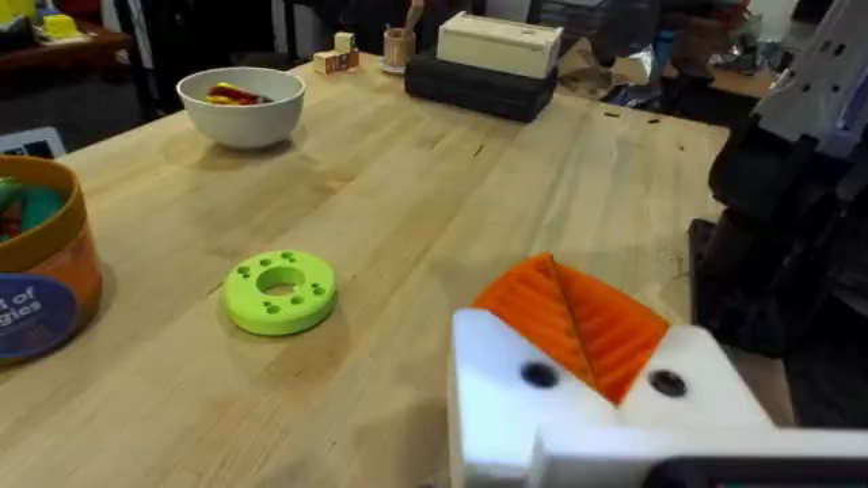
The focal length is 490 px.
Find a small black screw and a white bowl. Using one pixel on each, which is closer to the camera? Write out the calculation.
Small black screw: pixel (665, 380), depth ≈ 11.6 cm
White bowl: pixel (242, 126), depth ≈ 57.8 cm
Compare the depths: 11.6 < 57.8
Answer: small black screw
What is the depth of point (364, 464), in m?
0.300
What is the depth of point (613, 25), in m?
1.360
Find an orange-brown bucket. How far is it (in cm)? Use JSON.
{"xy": [49, 263], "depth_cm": 31.7}
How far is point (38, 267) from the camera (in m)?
0.311
